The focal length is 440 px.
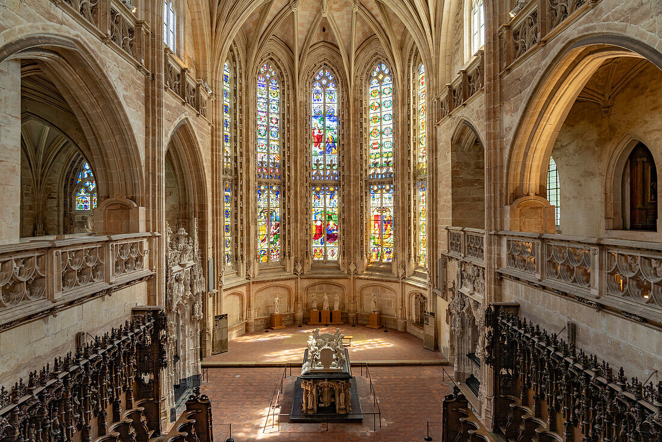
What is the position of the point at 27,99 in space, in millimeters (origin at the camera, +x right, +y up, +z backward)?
(-7744, 3099, -11359)

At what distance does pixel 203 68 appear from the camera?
15.4 meters

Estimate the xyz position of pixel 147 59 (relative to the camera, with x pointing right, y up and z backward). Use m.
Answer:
(-4.30, 3.78, -10.39)

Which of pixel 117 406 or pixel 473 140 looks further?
pixel 473 140

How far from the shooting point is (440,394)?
1232 cm

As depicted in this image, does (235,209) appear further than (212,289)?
Yes

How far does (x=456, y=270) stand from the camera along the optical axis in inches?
536

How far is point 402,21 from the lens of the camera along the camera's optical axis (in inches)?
690

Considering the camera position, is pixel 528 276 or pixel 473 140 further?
pixel 473 140

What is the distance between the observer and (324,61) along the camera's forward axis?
21.3m

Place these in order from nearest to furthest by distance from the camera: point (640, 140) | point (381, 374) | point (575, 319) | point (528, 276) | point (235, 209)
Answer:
point (575, 319) < point (528, 276) < point (640, 140) < point (381, 374) < point (235, 209)

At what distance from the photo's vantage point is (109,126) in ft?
30.6

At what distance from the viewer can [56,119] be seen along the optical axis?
39.7 ft

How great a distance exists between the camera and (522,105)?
9.07 m

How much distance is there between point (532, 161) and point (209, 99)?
11.1 meters

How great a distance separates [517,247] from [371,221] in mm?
12017

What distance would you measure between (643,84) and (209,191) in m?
13.0

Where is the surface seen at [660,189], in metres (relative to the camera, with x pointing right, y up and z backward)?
(7.01, 0.66, -9.46)

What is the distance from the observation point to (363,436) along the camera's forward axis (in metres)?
9.98

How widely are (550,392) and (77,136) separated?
12.8 meters

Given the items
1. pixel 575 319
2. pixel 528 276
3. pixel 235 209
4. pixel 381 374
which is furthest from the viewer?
pixel 235 209

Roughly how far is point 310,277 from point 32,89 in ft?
43.6

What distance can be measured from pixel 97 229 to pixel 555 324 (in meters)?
9.39
